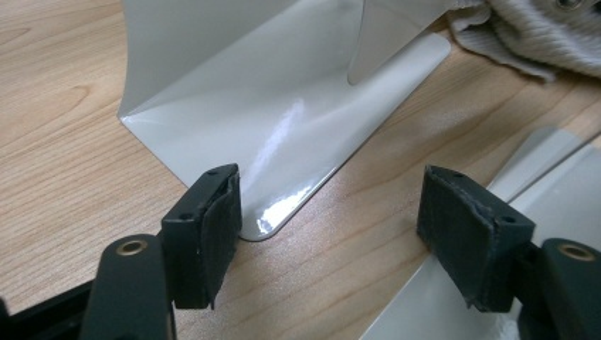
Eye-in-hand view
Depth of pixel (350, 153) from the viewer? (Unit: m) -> 0.121m
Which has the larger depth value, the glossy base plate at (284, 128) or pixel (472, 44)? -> pixel (472, 44)
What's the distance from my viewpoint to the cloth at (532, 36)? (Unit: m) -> 0.137m
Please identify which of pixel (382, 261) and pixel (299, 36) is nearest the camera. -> pixel (382, 261)
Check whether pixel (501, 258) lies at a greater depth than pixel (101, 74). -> no
